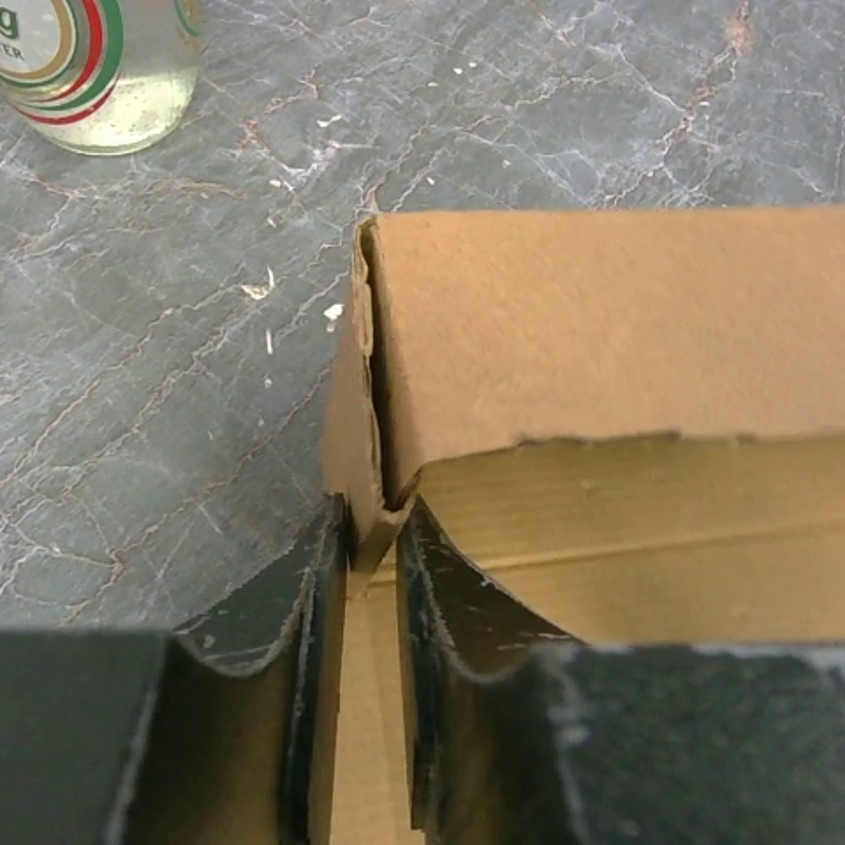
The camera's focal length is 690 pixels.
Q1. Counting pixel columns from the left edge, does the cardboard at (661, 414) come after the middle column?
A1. yes

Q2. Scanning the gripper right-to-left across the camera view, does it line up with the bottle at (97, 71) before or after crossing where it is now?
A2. after

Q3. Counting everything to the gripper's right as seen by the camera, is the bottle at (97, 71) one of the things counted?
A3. no

